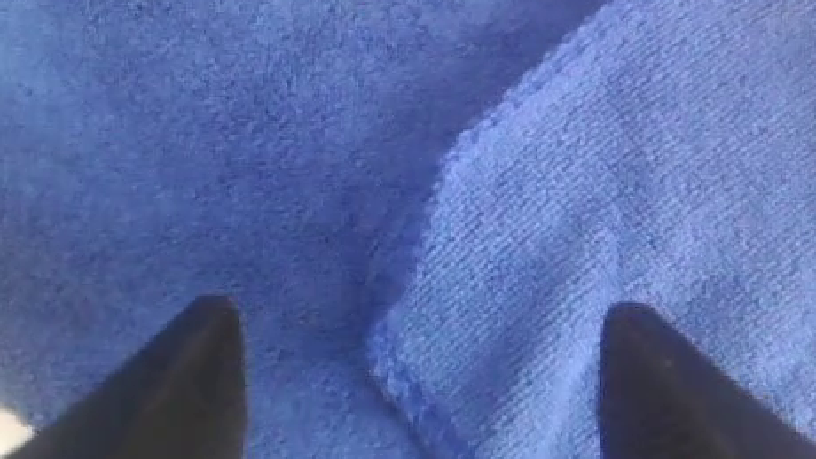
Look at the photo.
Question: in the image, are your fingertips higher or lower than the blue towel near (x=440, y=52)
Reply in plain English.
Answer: In the image, the fingertips appear lower than the blue towel near (x=440, y=52).

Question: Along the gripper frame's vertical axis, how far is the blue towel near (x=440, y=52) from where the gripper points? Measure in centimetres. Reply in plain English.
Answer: About 3.4 centimeters up.

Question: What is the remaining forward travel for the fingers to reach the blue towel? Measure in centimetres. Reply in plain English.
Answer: That'd be 4.1 centimeters.

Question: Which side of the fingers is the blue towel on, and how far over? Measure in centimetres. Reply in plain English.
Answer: 0.5 centimeters to the right to line up with the blue towel.

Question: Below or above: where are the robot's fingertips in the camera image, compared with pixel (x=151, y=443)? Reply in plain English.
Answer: The robot's fingertips appear above pixel (x=151, y=443) in the camera image.

